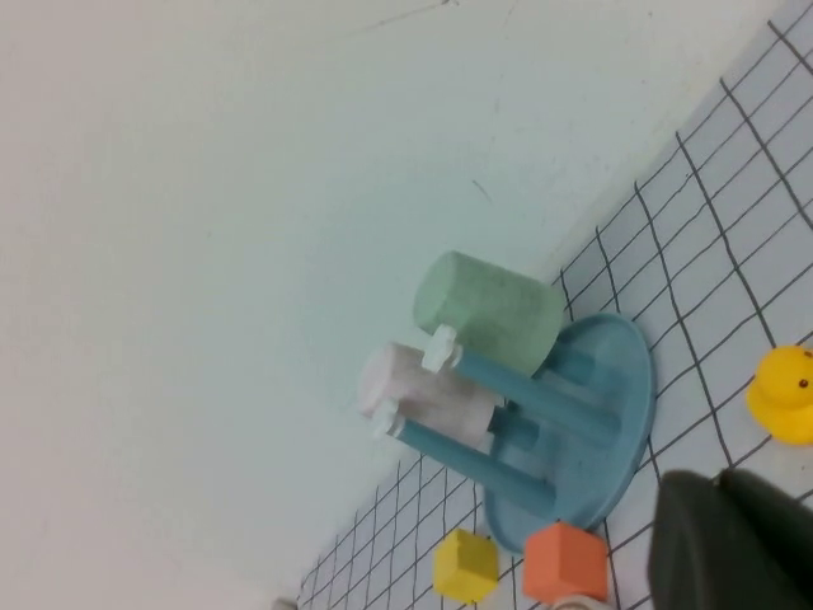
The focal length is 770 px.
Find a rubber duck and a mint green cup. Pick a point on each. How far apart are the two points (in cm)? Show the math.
Rubber duck: pixel (780, 390), depth ~ 29.5 cm
Mint green cup: pixel (506, 317), depth ~ 41.3 cm
Offset in the image plane ~ 9.1 cm
Depth offset = 41.3 - 29.5 = 11.8 cm
Distance = sqrt(offset in the image plane**2 + depth offset**2) = sqrt(9.1**2 + 11.8**2) = 14.9 cm
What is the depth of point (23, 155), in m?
0.51
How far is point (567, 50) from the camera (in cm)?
46.3
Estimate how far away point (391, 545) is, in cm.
59.6
